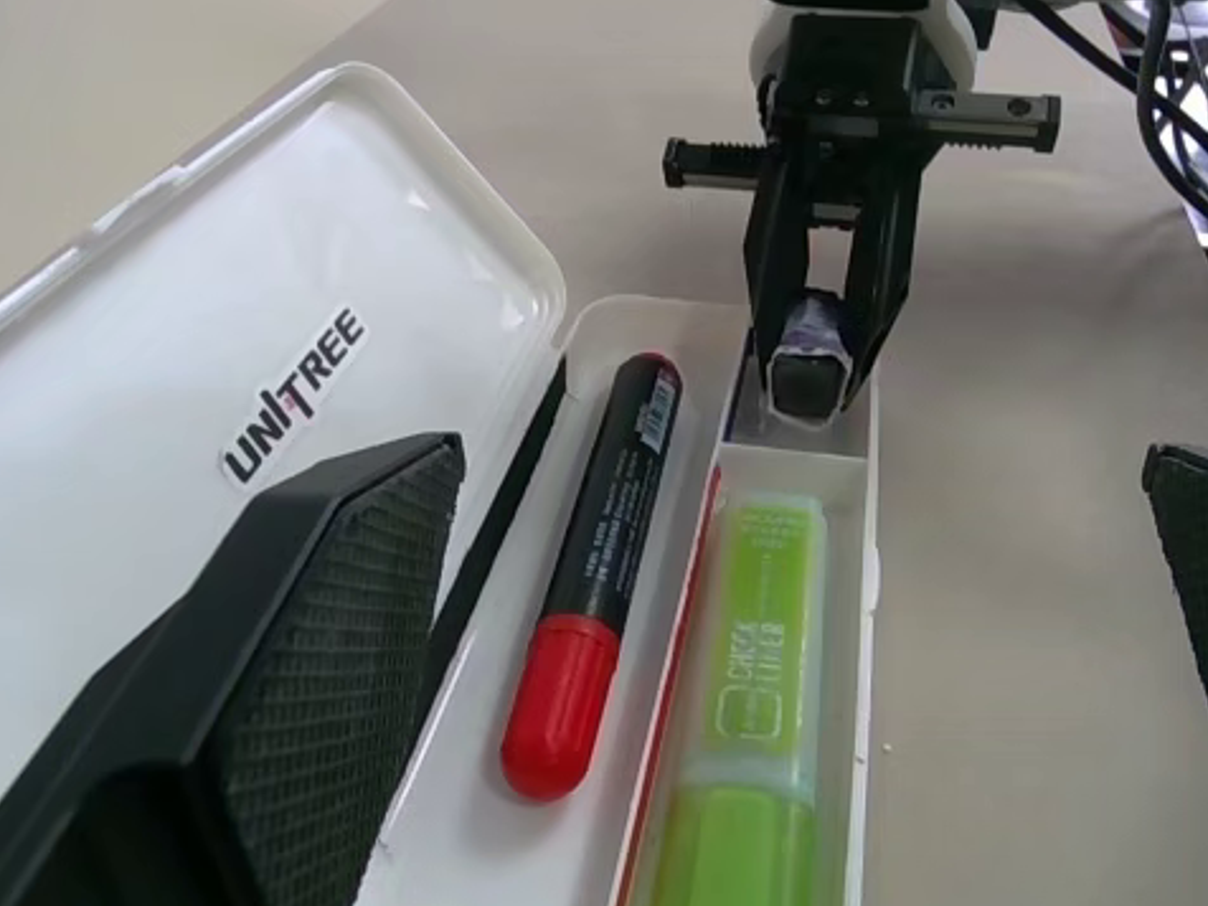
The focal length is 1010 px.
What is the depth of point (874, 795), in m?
0.187
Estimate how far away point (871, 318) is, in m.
0.258
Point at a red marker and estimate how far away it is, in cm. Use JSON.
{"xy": [551, 729], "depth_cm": 18.4}
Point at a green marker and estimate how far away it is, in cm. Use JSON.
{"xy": [732, 899], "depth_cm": 16.5}
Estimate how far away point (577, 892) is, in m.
0.167
